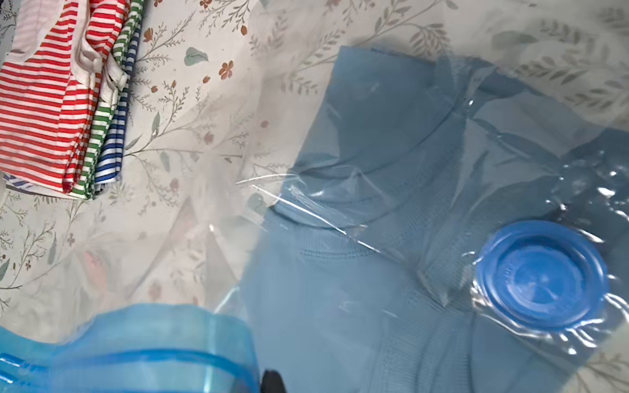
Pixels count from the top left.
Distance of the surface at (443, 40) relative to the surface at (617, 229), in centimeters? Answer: 14 cm
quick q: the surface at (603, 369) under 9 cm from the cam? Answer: no
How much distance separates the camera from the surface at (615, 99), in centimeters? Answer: 21 cm
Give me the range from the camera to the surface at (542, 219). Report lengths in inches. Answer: 8 in
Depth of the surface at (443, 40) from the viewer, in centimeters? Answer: 25 cm
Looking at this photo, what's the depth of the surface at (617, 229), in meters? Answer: 0.20 m
